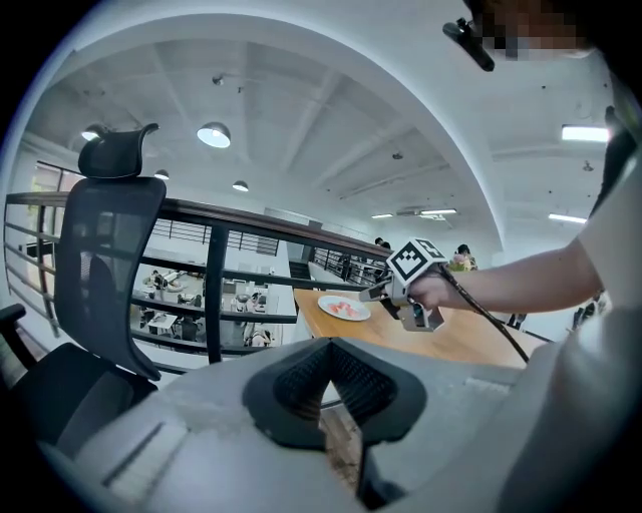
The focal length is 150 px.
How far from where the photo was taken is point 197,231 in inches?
185.16

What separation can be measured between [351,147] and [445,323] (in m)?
4.194

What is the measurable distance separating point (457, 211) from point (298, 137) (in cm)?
544.0

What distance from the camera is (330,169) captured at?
4.451 meters

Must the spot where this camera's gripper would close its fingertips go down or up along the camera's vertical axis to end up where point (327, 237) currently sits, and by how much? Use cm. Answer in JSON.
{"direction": "up", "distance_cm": 14.5}

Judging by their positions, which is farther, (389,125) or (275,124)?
(275,124)

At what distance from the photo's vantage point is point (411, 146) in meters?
2.501

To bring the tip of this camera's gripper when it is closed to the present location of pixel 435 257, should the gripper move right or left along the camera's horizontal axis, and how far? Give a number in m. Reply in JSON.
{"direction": "right", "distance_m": 0.179}

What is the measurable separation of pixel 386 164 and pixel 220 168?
539.6cm

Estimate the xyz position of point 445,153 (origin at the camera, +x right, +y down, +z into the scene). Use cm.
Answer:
(122.1, -106.9, 108.7)

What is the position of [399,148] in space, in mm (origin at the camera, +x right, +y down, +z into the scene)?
(1667, -2463, 2701)

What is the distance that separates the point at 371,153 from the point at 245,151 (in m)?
3.871

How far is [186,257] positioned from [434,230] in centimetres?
921.4

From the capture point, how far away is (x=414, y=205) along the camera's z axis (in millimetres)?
4949

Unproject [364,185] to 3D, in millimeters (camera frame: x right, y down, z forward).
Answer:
(1412, -2596, 4895)

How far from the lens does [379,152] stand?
10.080ft

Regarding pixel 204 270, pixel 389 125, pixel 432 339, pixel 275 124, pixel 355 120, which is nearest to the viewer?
pixel 432 339

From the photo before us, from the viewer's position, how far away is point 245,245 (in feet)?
18.642

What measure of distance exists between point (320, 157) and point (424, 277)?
497.2 centimetres

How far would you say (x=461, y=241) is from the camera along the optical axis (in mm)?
4060

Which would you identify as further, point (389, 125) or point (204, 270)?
point (389, 125)

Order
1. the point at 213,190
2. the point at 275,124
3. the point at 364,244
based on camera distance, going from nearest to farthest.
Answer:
the point at 364,244 < the point at 275,124 < the point at 213,190

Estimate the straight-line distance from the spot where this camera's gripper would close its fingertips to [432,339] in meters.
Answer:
0.386

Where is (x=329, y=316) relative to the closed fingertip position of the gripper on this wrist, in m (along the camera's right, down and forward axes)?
(0.005, 0.089, 0.258)

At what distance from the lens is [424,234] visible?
17.033 ft

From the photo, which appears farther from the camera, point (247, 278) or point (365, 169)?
point (365, 169)

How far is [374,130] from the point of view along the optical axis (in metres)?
2.489
